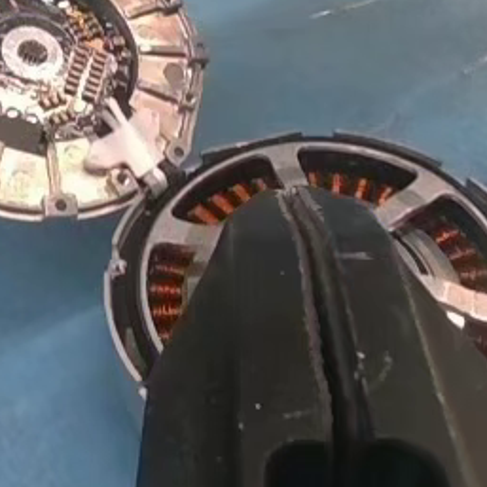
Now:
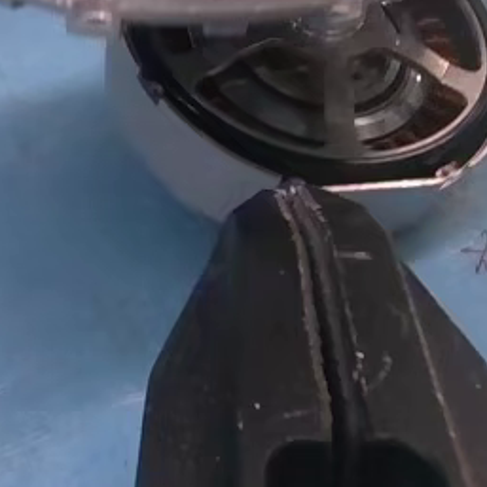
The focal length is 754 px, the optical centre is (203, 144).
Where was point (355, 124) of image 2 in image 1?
hidden
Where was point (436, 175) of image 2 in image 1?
out of view
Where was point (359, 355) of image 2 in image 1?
on the gripper
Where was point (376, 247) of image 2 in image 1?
on the gripper
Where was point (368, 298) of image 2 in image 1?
on the gripper
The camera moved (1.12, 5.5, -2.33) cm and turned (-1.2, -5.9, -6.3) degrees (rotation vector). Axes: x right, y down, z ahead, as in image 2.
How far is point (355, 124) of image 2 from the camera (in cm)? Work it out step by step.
Same point in image 1: hidden, so can't triangulate
Depth ≈ 15.4 cm
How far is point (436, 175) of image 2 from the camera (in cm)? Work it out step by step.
Same point in image 1: out of view, so can't triangulate
Depth ≈ 15.8 cm
